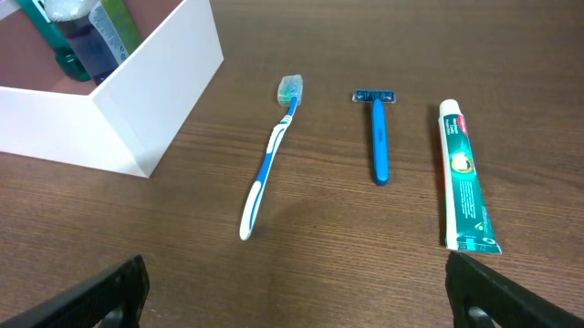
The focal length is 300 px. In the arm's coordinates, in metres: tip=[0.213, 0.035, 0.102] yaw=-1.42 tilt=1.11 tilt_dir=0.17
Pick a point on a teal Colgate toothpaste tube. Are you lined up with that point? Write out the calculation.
Teal Colgate toothpaste tube: at (469, 230)
Going straight down, the gripper lands: below the image
Error right in the image ≈ 0.123 m
Error up in the image ≈ 0.061 m
Image right, in the arm's axes = (cos(yaw), sin(yaw)) = (cos(-1.42), sin(-1.42)) = (0.150, -0.989)
Image up, in the arm's axes = (-sin(yaw), cos(yaw)) = (0.989, 0.150)
Move = error right · image right + error up · image up = 0.123 · (0.150, -0.989) + 0.061 · (0.989, 0.150) = (0.079, -0.112) m
Target = tip + move = (0.213, 0.035) + (0.079, -0.112) = (0.292, -0.077) m
Length of the move = √(0.079² + (-0.112)²) = 0.137 m
Lined up (within 0.02 m)? 0.137 ≥ 0.02, so no
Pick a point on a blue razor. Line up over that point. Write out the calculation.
Blue razor: at (378, 97)
Going straight down, the gripper lands: below the image
Error right in the image ≈ 0.086 m
Error up in the image ≈ 0.213 m
Image right, in the arm's axes = (cos(yaw), sin(yaw)) = (cos(-1.42), sin(-1.42)) = (0.150, -0.989)
Image up, in the arm's axes = (-sin(yaw), cos(yaw)) = (0.989, 0.150)
Move = error right · image right + error up · image up = 0.086 · (0.150, -0.989) + 0.213 · (0.989, 0.150) = (0.224, -0.053) m
Target = tip + move = (0.213, 0.035) + (0.224, -0.053) = (0.437, -0.018) m
Length of the move = √(0.224² + (-0.053)²) = 0.230 m
Lined up before moving (within 0.02 m)? 0.230 ≥ 0.02, so no
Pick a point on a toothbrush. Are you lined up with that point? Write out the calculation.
Toothbrush: at (290, 85)
Going straight down, the gripper lands: below the image
Error right in the image ≈ -0.004 m
Error up in the image ≈ 0.230 m
Image right, in the arm's axes = (cos(yaw), sin(yaw)) = (cos(-1.42), sin(-1.42)) = (0.150, -0.989)
Image up, in the arm's axes = (-sin(yaw), cos(yaw)) = (0.989, 0.150)
Move = error right · image right + error up · image up = -0.004 · (0.150, -0.989) + 0.230 · (0.989, 0.150) = (0.227, 0.038) m
Target = tip + move = (0.213, 0.035) + (0.227, 0.038) = (0.440, 0.073) m
Length of the move = √(0.227² + 0.038²) = 0.230 m
Lined up (within 0.02 m)? 0.230 ≥ 0.02, so no
